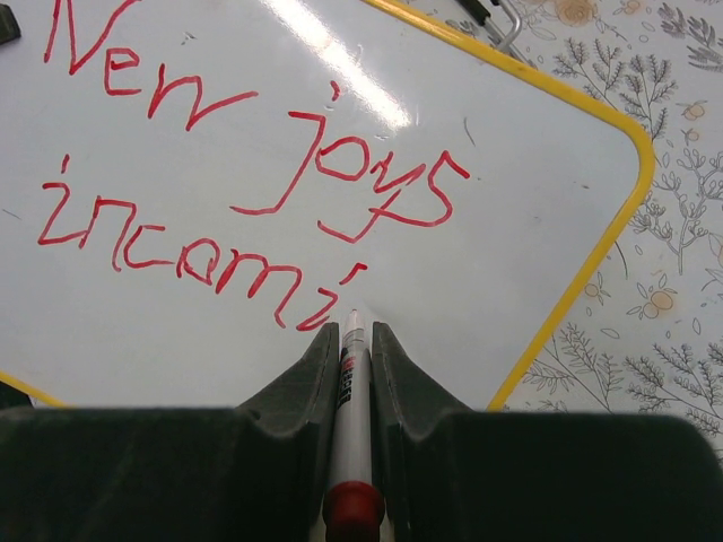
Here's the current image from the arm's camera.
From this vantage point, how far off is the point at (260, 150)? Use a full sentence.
The depth of the point at (260, 150) is 207 millimetres.
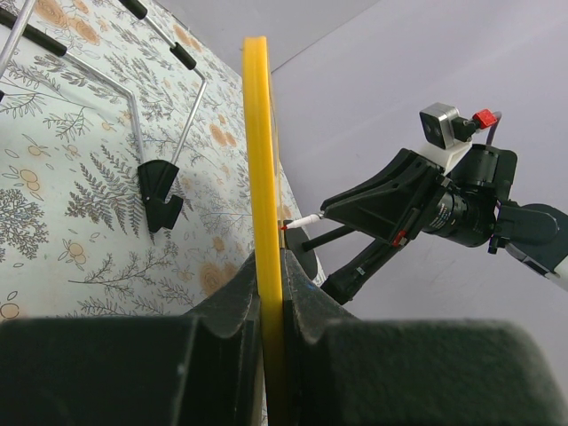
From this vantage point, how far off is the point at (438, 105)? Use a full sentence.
The depth of the point at (438, 105) is 379 millimetres.
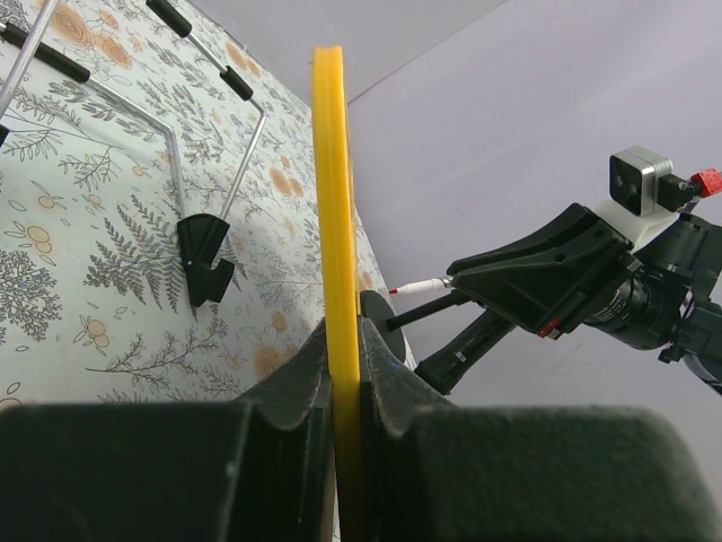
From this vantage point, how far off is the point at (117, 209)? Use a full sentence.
The depth of the point at (117, 209) is 299 millimetres.
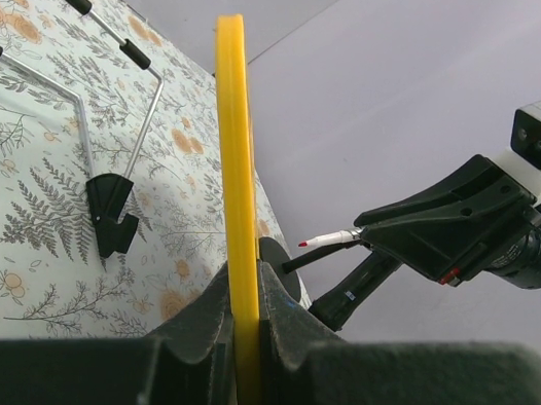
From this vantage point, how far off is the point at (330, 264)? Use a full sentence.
The depth of the point at (330, 264) is 740 millimetres.
